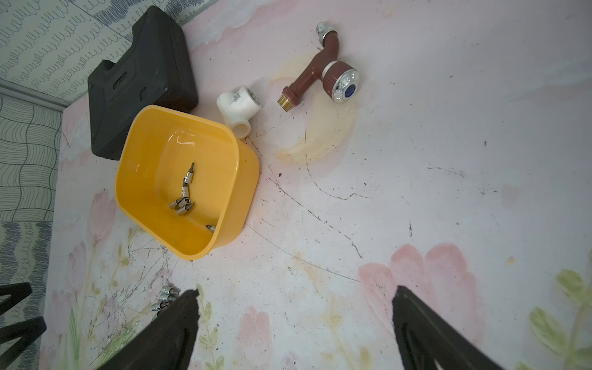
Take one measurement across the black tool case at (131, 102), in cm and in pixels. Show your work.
Physical size ~ 26.3 cm
Edge pixels: (91, 149), (185, 41)
Size in the image = sqrt((185 - 91)**2 + (149 - 41)**2) = 143 px
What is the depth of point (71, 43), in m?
0.471
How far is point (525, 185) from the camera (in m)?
0.183
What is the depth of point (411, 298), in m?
0.083
